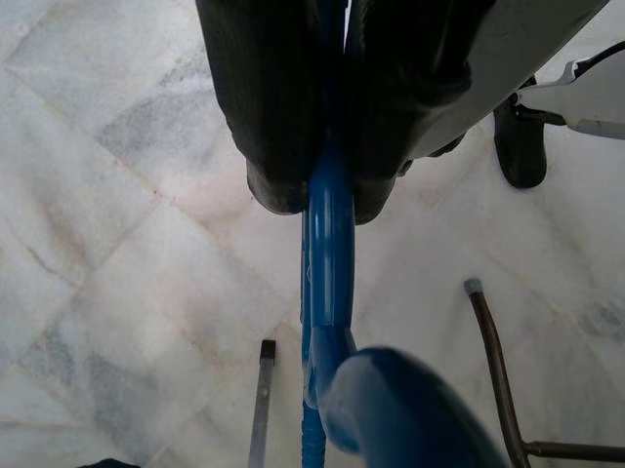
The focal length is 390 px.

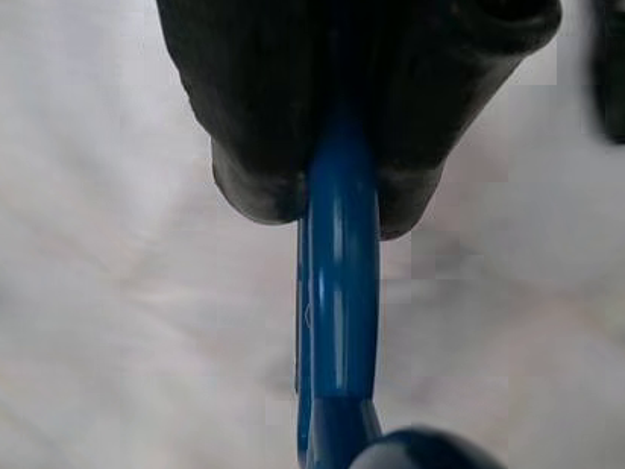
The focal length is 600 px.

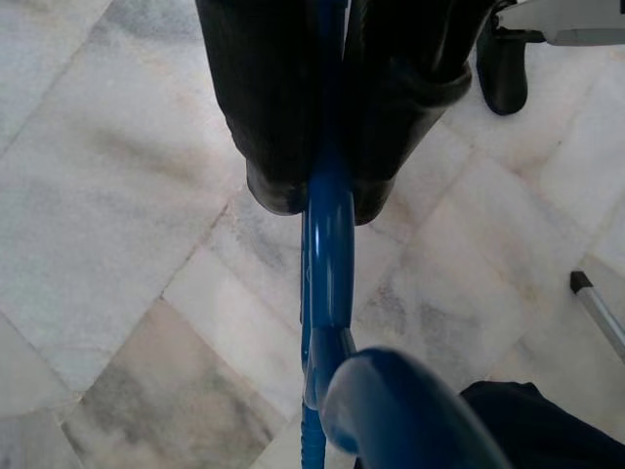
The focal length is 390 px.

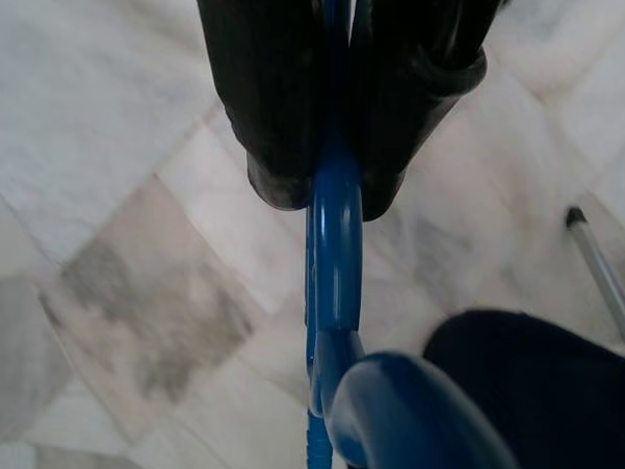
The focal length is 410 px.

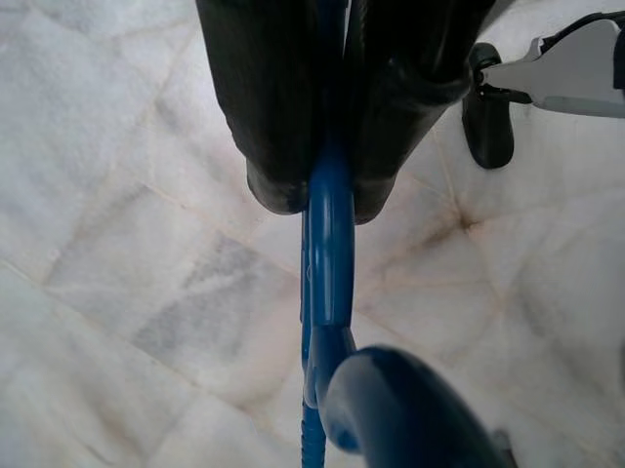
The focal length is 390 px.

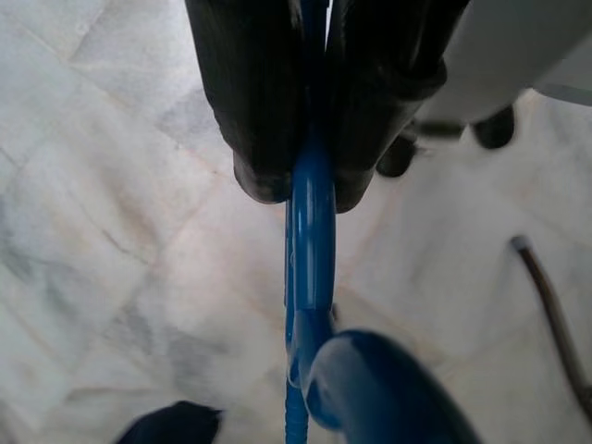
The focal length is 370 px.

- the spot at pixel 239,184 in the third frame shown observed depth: 625 mm
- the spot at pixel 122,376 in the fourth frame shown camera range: 741 mm
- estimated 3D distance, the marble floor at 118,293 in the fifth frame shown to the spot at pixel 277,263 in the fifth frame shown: 272 mm
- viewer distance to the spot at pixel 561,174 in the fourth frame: 700 mm
